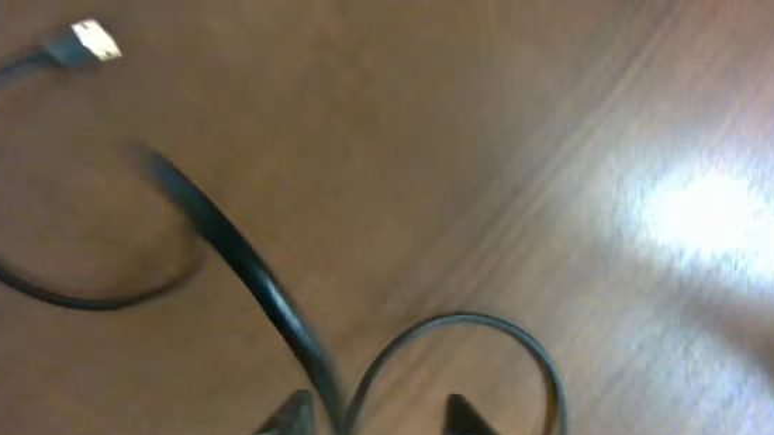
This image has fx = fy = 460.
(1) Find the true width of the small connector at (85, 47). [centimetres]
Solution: My estimate is 3.3 centimetres.
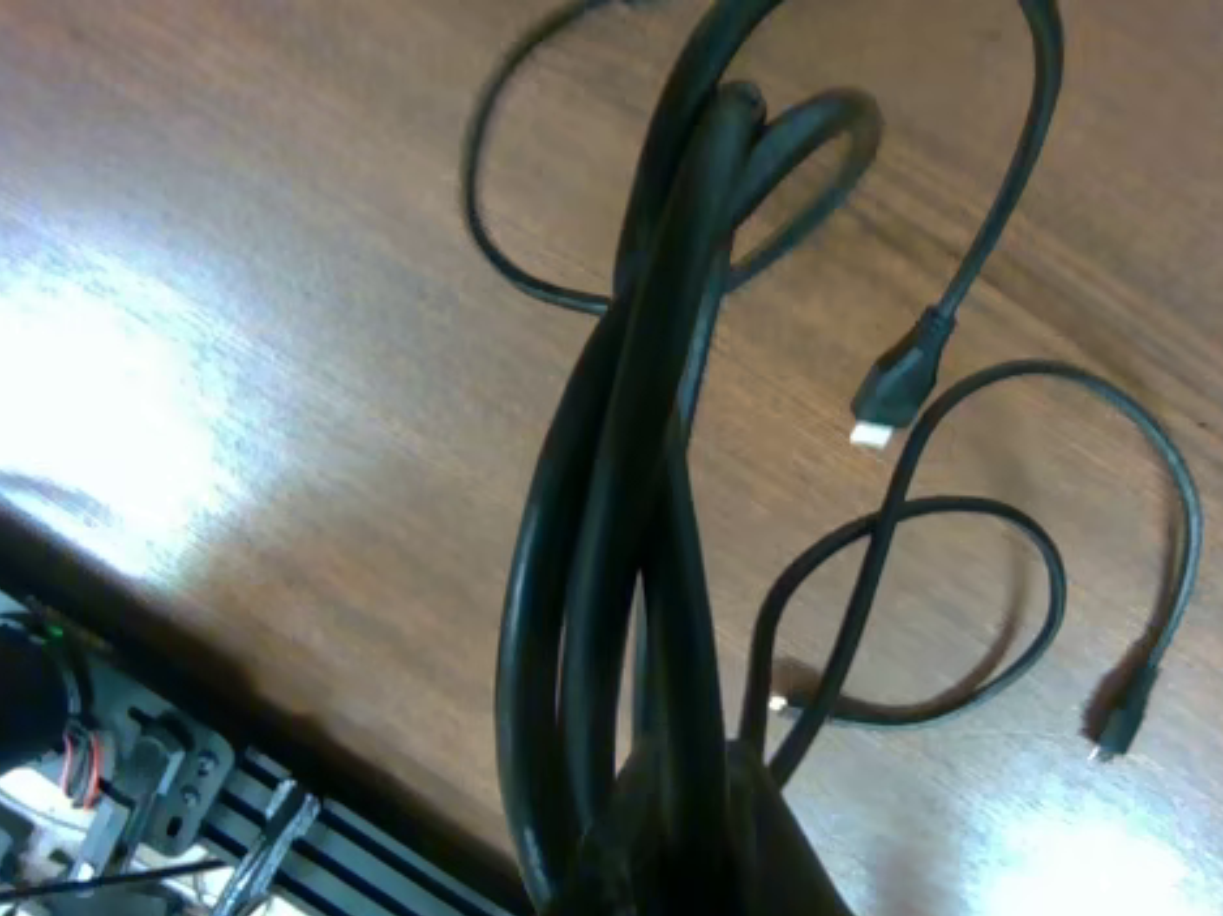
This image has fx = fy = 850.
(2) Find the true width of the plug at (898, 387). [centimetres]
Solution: My estimate is 2.5 centimetres.
